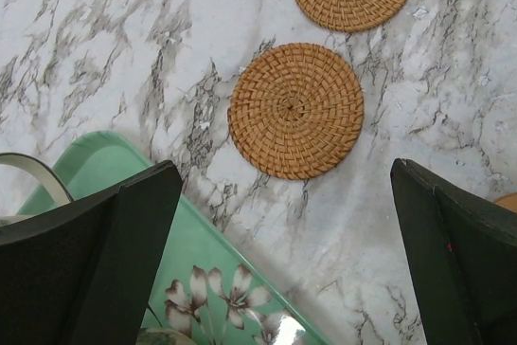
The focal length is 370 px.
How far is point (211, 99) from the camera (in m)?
0.311
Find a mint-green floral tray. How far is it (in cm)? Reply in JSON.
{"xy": [209, 295], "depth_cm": 27.8}
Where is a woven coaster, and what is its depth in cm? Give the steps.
Location: (295, 112)
Endpoints: (228, 111), (363, 111)
Size in pixels = 363 - 228 = 135 px
Actual size ~ 10.7 cm
Distance = focal length * actual size / size in pixels = 370 * 10.7 / 135 = 29.3 cm
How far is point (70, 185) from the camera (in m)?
0.325
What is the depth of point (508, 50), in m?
0.260
